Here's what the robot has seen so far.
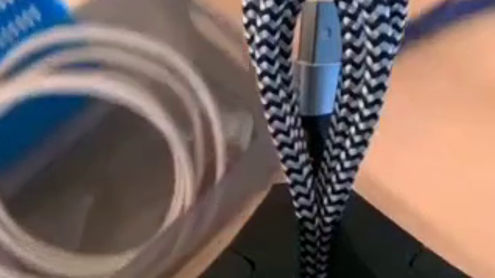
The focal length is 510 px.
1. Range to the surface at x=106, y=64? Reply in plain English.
Seen from the camera, the surface at x=106, y=64 lies at a depth of 29.4 cm.
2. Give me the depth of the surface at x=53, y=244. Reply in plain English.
The z-distance from the camera to the surface at x=53, y=244 is 32.7 cm.
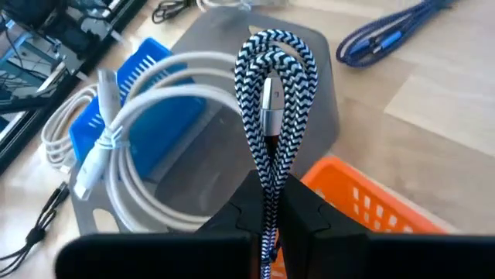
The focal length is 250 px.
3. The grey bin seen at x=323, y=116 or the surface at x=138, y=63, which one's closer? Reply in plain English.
Out of the surface at x=138, y=63 and the grey bin seen at x=323, y=116, closest to the camera is the grey bin seen at x=323, y=116.
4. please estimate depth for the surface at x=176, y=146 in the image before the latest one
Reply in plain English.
The estimated depth of the surface at x=176, y=146 in the image before the latest one from the camera is 28.5 cm.
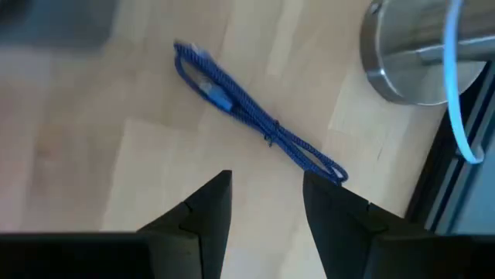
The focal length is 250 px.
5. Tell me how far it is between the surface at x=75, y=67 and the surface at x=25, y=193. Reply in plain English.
The straight-line distance between the surface at x=75, y=67 and the surface at x=25, y=193 is 8.7 cm.
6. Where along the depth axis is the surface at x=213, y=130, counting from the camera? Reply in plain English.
From where the picture was taken, the surface at x=213, y=130 is about 17.6 cm away.
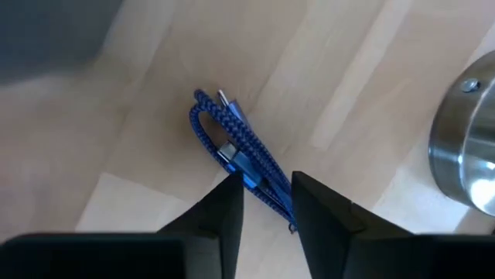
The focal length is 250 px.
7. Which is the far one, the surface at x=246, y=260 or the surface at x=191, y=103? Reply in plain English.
Between the surface at x=246, y=260 and the surface at x=191, y=103, the greater distance from the camera belongs to the surface at x=246, y=260.
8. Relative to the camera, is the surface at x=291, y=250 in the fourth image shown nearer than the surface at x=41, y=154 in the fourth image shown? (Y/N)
N
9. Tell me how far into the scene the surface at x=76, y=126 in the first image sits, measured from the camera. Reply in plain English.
The range from the camera to the surface at x=76, y=126 in the first image is 36.2 cm.
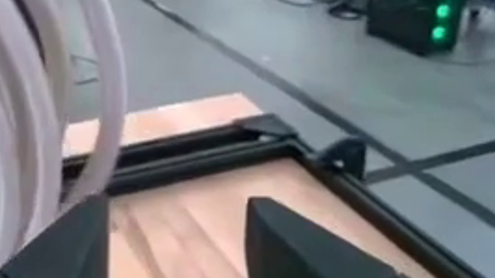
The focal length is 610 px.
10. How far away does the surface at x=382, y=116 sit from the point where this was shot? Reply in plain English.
The estimated depth of the surface at x=382, y=116 from the camera is 286.6 cm.
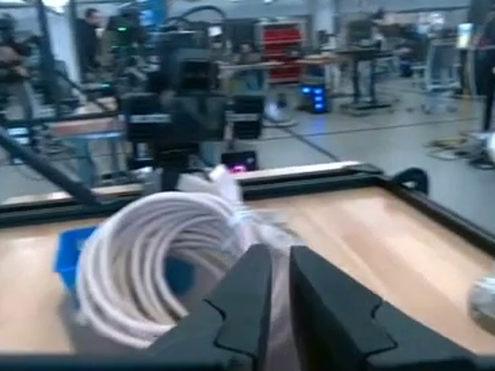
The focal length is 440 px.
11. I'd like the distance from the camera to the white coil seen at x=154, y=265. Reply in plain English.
Measured from the camera, the white coil seen at x=154, y=265 is 34.8 cm away.
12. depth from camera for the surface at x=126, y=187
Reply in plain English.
The estimated depth of the surface at x=126, y=187 from the camera is 89.7 cm.
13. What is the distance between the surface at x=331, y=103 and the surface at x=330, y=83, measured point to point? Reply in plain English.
The estimated distance from the surface at x=330, y=83 to the surface at x=331, y=103 is 25.2 cm.
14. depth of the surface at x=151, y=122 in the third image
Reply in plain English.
The estimated depth of the surface at x=151, y=122 in the third image from the camera is 16.7 cm.
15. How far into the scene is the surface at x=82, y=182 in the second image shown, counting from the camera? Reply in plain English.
Along the camera's viewing axis, the surface at x=82, y=182 in the second image shown is 18.4 cm out.
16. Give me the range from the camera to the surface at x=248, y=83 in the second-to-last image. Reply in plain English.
The camera sees the surface at x=248, y=83 in the second-to-last image at a depth of 313.5 cm.
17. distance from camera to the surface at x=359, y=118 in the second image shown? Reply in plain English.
The distance between the lens and the surface at x=359, y=118 in the second image shown is 19.7 cm.
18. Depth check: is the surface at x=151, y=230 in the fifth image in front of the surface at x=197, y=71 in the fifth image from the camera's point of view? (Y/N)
Y
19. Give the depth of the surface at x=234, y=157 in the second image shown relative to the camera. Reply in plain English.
The camera sees the surface at x=234, y=157 in the second image shown at a depth of 23.8 cm.
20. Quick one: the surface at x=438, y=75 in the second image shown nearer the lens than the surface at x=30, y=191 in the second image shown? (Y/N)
Y
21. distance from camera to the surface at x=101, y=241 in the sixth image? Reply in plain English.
The surface at x=101, y=241 in the sixth image sits 33.6 cm from the camera.
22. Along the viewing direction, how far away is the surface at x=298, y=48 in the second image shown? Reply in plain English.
Relative to the camera, the surface at x=298, y=48 in the second image shown sits at a depth of 7.6 cm.
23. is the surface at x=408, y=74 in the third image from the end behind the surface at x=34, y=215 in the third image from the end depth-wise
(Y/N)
Y
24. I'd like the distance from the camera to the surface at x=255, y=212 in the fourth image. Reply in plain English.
The surface at x=255, y=212 in the fourth image sits 13.2 cm from the camera.
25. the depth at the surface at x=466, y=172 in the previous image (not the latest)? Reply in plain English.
The photo places the surface at x=466, y=172 in the previous image (not the latest) at a depth of 248.2 cm.
